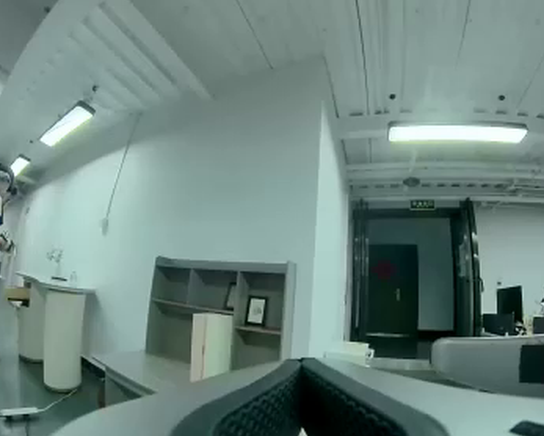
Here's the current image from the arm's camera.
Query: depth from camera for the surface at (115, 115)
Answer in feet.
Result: 7.9 feet, roughly.
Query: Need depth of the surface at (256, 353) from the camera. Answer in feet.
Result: I'd estimate 3.8 feet.
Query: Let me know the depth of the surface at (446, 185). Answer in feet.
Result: It's about 10.5 feet away.
